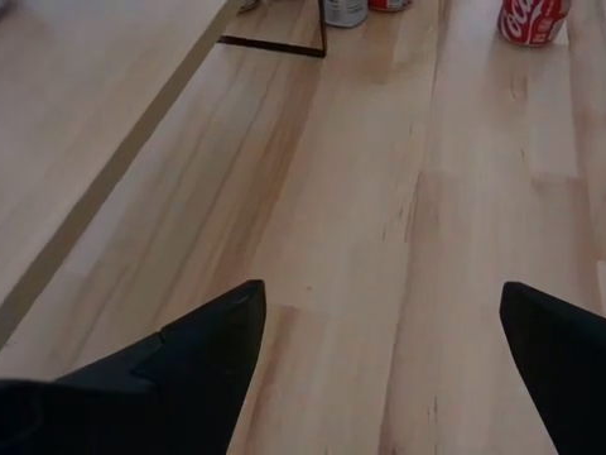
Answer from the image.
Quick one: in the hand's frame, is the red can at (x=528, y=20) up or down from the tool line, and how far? Up 115 mm
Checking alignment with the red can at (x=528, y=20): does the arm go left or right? Right!
